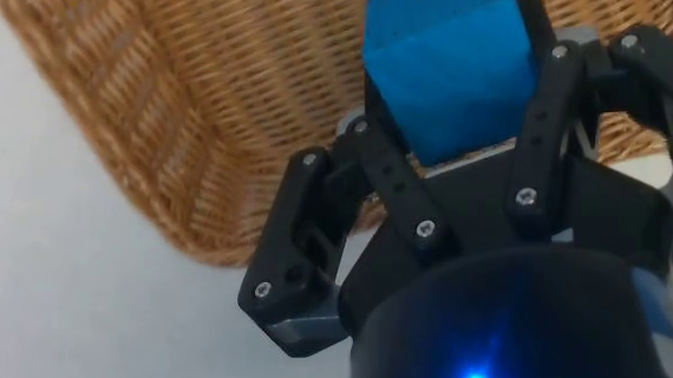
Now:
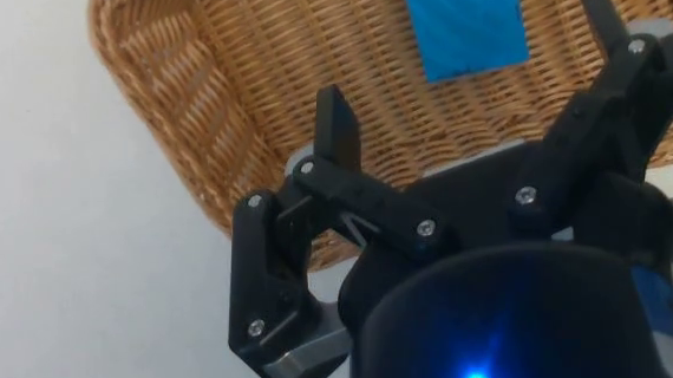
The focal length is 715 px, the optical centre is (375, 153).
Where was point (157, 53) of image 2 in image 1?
[72, 10]
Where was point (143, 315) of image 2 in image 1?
[59, 306]
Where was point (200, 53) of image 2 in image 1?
[124, 11]
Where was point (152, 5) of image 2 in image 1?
out of view
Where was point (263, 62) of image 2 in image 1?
[201, 23]
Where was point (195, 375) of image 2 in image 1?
[119, 369]
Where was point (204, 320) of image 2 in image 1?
[130, 312]
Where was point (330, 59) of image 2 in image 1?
[279, 23]
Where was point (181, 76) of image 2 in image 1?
[101, 38]
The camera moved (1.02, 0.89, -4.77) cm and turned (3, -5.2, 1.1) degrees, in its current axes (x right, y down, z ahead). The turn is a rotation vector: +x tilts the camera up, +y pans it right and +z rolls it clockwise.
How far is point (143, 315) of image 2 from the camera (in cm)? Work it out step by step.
Same point in image 1: (59, 306)
Lens distortion: small
With the camera's turn undone = (59, 306) rotated by (-3, 5.2, -1.1) degrees = (134, 345)
Parallax in y = 345 − 315 = 30 px
Pixels from centre = 345 − 153 = 192 px
Depth = (focal length × move down − pixels from centre × move ahead) ÷ parallax = (715 × 0.89 − 192 × (-4.77)) ÷ 30 = (636.35 − (-915.84)) ÷ 30 = 1552.19 ÷ 30 = 51.7 cm
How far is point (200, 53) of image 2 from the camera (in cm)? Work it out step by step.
Same point in image 1: (124, 11)
Lens distortion: small
With the camera's turn undone = (124, 11) rotated by (-3, 5.2, -1.1) degrees = (194, 57)
Parallax in x = 194 − 200 = -6 px, too small to triangulate
Depth ≈ 39.7 cm
